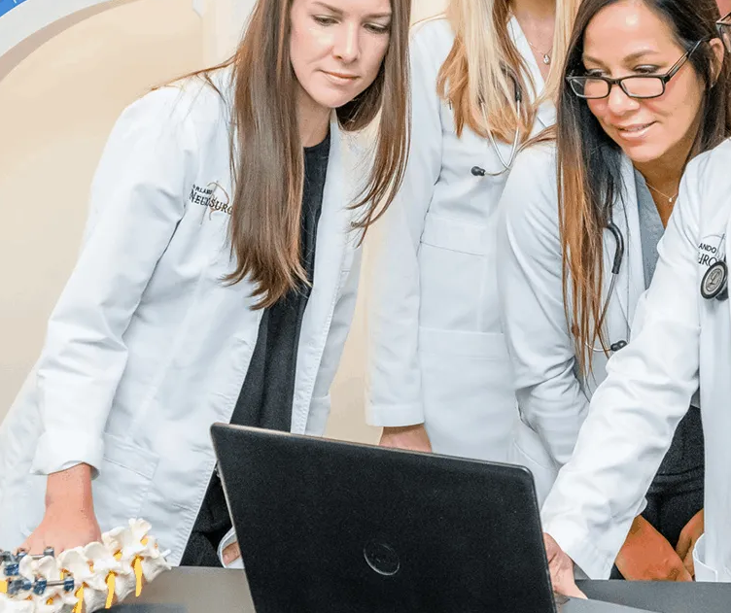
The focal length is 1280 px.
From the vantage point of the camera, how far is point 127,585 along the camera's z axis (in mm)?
1304

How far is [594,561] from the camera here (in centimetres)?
150

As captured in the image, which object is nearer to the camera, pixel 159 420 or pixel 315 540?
pixel 315 540

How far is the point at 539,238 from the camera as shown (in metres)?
1.98

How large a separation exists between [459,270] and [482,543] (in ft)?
3.83

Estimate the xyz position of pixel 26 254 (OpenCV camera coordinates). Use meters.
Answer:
(-0.83, -0.13, 3.18)

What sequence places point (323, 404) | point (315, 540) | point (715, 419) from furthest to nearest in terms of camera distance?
point (323, 404), point (715, 419), point (315, 540)

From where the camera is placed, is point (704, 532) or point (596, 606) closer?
point (596, 606)

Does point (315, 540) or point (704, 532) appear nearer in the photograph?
point (315, 540)

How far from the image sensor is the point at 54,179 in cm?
315

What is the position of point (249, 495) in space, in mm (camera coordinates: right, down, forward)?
(-107, 176, 1200)

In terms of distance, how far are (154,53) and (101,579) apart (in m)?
2.01

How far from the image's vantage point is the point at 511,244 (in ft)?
6.57

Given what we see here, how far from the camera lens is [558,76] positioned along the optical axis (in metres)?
2.07

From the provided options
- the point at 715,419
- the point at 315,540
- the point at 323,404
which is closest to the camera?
the point at 315,540

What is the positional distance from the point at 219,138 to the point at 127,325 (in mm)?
282

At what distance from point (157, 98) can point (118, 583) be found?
27.9 inches

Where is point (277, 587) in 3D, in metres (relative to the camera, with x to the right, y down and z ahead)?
(-0.08, 0.26, 1.20)

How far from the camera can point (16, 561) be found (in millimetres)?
1296

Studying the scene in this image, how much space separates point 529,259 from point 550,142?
0.19m

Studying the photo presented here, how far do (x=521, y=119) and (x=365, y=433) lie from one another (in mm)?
1362

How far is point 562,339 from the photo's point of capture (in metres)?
2.01

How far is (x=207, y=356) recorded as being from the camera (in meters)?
1.76
